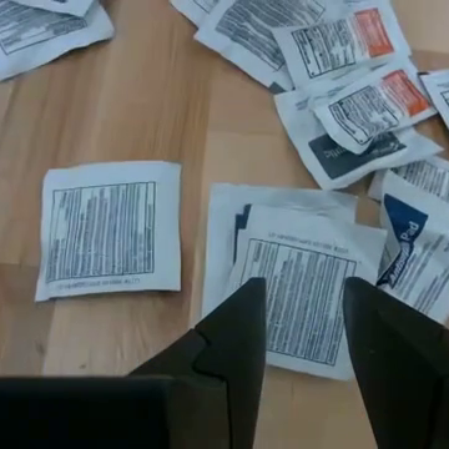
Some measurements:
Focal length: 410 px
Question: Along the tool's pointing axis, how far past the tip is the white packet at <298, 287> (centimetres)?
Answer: 1.9 centimetres

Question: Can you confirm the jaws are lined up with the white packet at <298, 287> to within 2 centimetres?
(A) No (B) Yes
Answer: (B)

